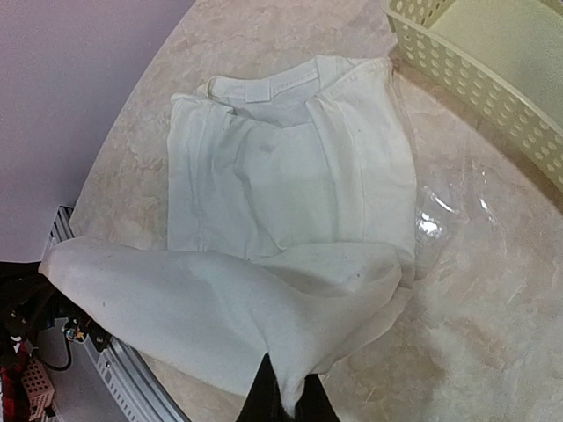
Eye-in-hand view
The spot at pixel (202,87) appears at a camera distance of 0.38 m.
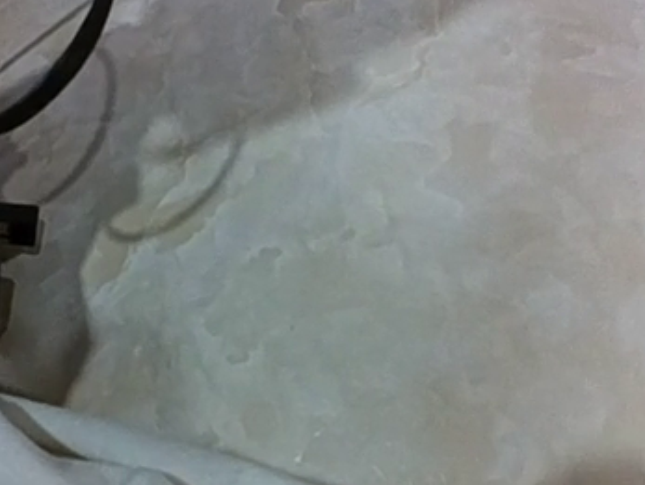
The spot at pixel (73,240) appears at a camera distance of 0.20 m.
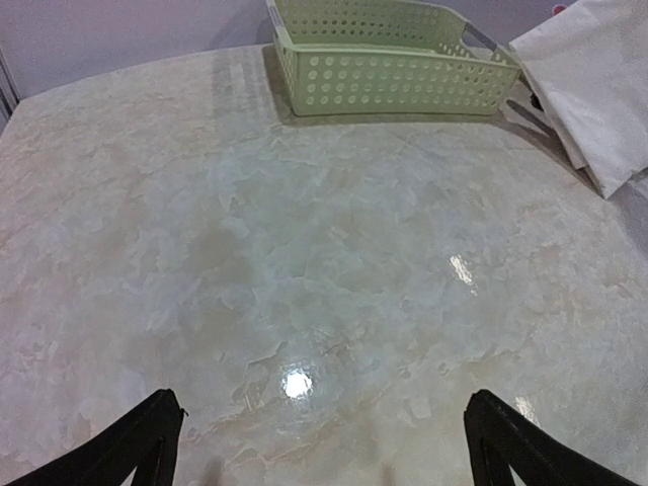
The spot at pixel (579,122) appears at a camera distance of 0.33 m.
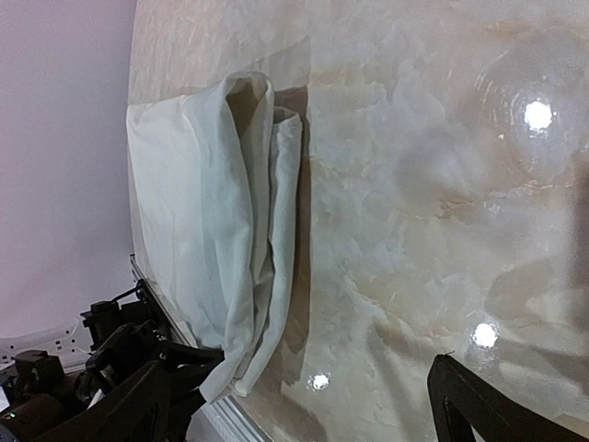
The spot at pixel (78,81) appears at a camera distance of 0.53 m.
